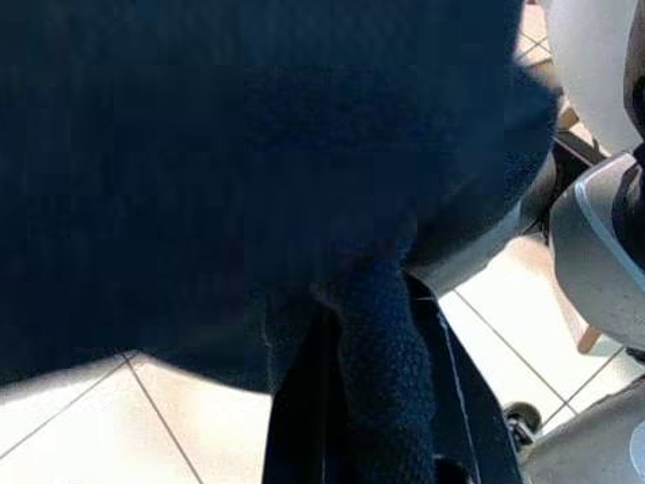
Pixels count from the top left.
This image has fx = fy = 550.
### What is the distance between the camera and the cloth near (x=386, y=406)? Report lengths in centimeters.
6.6 cm.

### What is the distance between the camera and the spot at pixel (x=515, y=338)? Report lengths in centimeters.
89.1 cm.

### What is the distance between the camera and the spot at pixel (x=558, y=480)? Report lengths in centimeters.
33.1 cm.

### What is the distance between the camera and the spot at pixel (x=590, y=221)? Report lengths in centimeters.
23.9 cm.

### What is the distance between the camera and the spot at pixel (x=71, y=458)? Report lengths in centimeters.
86.3 cm.

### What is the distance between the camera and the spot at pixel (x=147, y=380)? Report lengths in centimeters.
89.3 cm.

